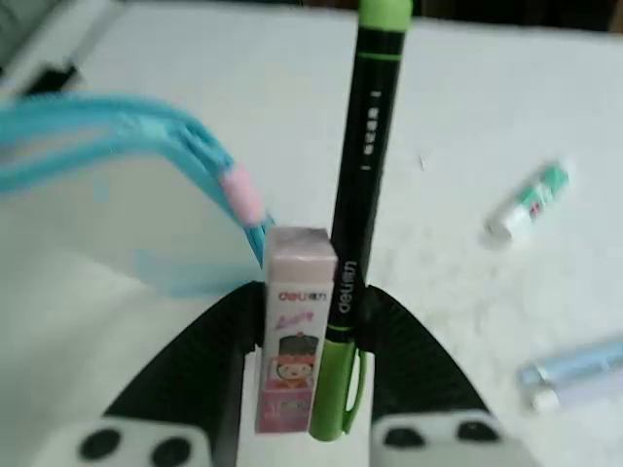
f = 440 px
Q: Can you see whether the green-and-black pen at (365, 145) or the blue-zipped pouch at (117, 213) is farther from the camera?
A: The blue-zipped pouch.
Q: Would the desk at (466, 97) be farther from the viewpoint than the spot at pixel (349, 183)? Return a boolean.
A: True
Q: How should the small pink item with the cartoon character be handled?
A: It should be gripped gently by its sides so that its printed exterior is not crushed or scuffed.
Q: Which is the far one, the spot at pixel (297, 120) or the pink eraser at (297, 331)?
A: The spot at pixel (297, 120).
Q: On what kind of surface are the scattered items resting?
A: A white tabletop
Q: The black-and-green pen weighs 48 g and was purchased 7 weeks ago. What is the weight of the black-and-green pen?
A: The black-and-green pen weighs 48 g.
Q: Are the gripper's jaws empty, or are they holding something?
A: The gripper's jaws are holding something.
